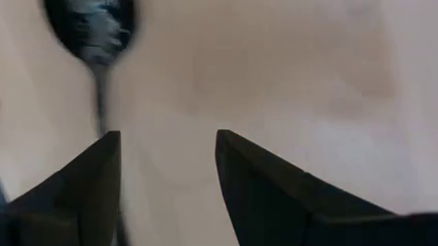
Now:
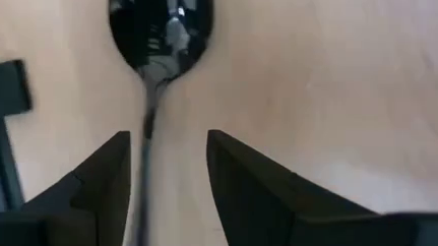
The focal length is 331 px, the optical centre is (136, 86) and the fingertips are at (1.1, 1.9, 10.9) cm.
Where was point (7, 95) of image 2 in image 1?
out of view
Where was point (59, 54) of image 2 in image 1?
[8, 56]
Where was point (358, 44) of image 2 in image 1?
[262, 5]
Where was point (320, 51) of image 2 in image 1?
[233, 16]
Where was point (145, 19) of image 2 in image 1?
[75, 13]
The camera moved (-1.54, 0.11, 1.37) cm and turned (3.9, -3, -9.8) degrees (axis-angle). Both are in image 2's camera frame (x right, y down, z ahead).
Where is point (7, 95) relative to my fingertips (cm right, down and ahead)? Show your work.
Match in image 1: out of view, so can't triangulate
Estimated depth: about 15.3 cm
Right of the camera = (x - centre x) * depth / focal length = (7 - 136) * 15.3 / 331 = -6.0 cm
Down from the camera = (y - centre y) * depth / focal length = (95 - 86) * 15.3 / 331 = 0.4 cm
Offset = (right, down, depth) - fingertips = (-6.0, 0.4, 15.3) - (1.1, 1.9, 10.9) = (-7.1, -1.5, 4.4) cm
Between the fingers? no
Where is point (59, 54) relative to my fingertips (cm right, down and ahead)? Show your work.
Match in image 1: (8, 56)
Lens distortion: small
Corrected for the turn = (8, 56) rotated by (-3.9, 3, 9.8) degrees = (33, 59)
Disparity in x = 33 - 59 = -26 px
Pixels from centre = 33 - 136 = -103 px
Depth = (focal length * move right - pixels from centre * move ahead) / disparity = (331 * (-1.54) - (-103) * 1.37) / (-26) = (-509.74 - (-141.11)) / (-26) = -368.63 / (-26) = 14.2 cm
Right of the camera = (x - centre x) * depth / focal length = (59 - 136) * 14.2 / 331 = -3.3 cm
Down from the camera = (y - centre y) * depth / focal length = (54 - 86) * 14.2 / 331 = -1.4 cm
Offset = (right, down, depth) - fingertips = (-3.3, -1.4, 14.2) - (1.1, 1.9, 10.9) = (-4.4, -3.3, 3.3) cm
Between the fingers? no
